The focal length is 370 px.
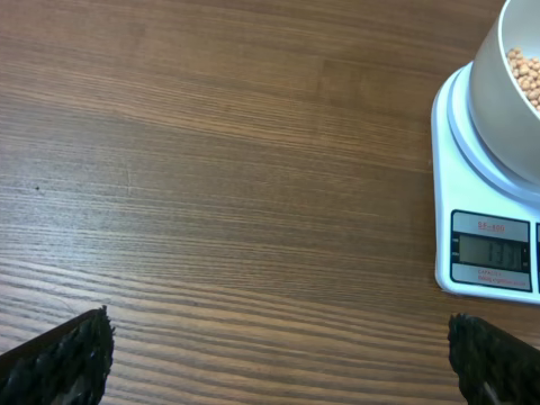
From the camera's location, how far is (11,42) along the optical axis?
12.23 inches

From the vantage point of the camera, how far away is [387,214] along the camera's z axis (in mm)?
290

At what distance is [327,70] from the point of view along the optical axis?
1.099 feet

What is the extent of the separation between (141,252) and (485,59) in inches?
10.60

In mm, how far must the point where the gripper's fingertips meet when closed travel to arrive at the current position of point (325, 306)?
173

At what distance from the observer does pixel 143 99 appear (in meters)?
0.304

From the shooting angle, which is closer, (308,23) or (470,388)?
(470,388)

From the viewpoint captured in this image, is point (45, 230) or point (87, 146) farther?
point (87, 146)

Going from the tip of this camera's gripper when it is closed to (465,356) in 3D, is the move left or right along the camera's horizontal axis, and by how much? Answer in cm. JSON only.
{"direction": "right", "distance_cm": 4.6}

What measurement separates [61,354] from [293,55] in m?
0.316

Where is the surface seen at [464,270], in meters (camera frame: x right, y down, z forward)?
(0.144, 0.050, 0.261)

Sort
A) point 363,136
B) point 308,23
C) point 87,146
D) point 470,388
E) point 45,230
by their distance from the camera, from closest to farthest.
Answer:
point 470,388, point 45,230, point 87,146, point 363,136, point 308,23

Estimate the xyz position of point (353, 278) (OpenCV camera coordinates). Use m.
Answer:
(0.063, 0.056, 0.268)

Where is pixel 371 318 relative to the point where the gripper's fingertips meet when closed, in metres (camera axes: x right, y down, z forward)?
(0.069, 0.050, 0.164)

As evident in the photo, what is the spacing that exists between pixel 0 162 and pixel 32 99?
0.056 meters

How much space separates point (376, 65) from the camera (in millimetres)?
343

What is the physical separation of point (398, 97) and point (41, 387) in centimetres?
33.5

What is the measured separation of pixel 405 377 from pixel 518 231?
0.142 metres

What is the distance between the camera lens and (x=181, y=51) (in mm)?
326

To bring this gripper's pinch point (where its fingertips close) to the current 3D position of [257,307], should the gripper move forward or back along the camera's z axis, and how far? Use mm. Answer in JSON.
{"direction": "forward", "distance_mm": 159}

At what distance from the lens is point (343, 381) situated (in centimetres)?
24.3

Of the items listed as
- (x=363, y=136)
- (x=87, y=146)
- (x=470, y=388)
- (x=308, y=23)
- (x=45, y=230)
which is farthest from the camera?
(x=308, y=23)

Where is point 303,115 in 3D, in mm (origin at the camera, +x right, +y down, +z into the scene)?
(29, -75, 315)

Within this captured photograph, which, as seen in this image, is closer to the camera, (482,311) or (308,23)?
(482,311)

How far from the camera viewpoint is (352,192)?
0.293m

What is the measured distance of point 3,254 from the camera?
0.252 m

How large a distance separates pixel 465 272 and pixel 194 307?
0.645 feet
